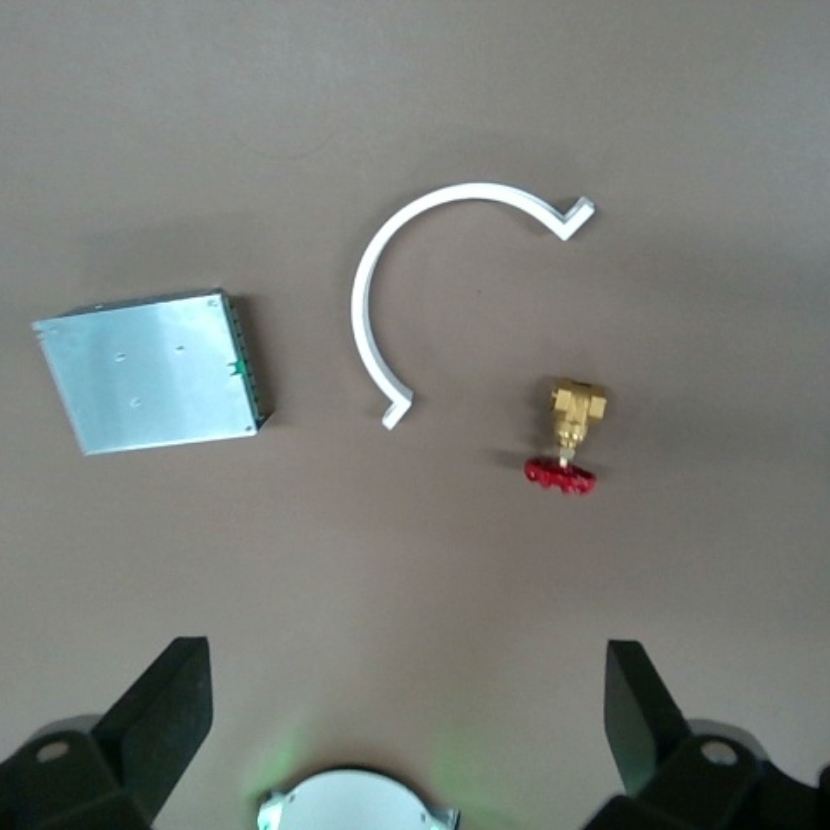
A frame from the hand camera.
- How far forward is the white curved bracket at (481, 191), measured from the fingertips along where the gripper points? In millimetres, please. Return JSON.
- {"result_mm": 267}
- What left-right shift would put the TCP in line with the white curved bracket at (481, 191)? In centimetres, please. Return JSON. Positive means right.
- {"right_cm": 2.9}
